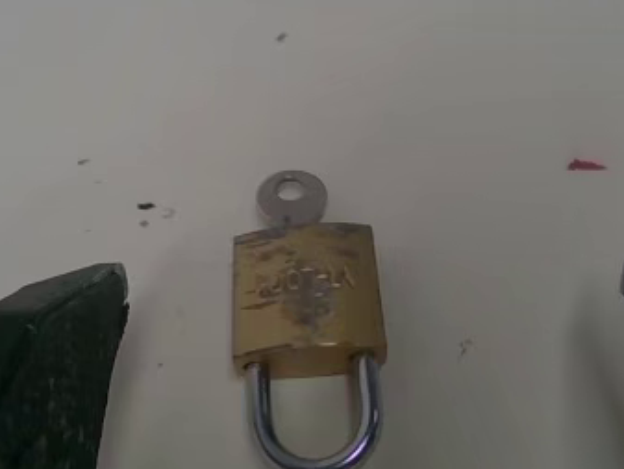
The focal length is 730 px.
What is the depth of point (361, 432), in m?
0.10
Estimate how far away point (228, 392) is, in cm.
11.0
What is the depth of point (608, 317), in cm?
11.5
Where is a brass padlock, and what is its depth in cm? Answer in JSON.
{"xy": [308, 317], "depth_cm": 10.5}
